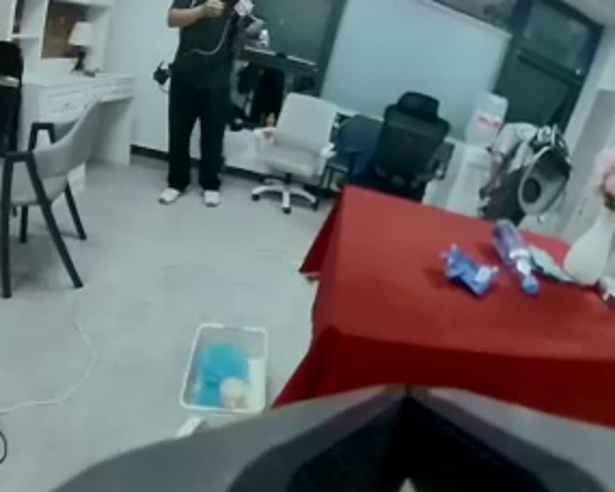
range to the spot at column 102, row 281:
1.5 meters
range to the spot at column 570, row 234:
2.5 meters
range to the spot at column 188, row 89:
2.0 meters
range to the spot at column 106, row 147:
2.7 meters
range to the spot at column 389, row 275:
0.5 meters
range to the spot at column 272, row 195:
2.8 meters
